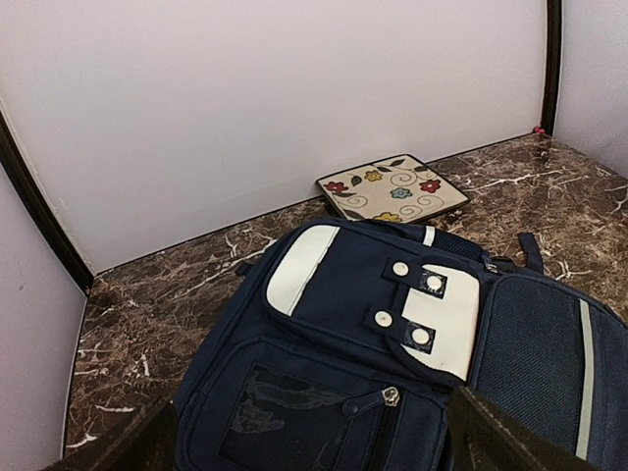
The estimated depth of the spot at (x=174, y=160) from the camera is 54.7 centimetres.
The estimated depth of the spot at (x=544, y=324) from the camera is 22.8 centimetres.
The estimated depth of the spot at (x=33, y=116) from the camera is 41.4 centimetres.
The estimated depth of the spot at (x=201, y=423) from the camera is 21.1 centimetres.
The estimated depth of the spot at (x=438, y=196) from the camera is 54.5 centimetres.
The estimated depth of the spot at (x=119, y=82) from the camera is 44.4 centimetres.
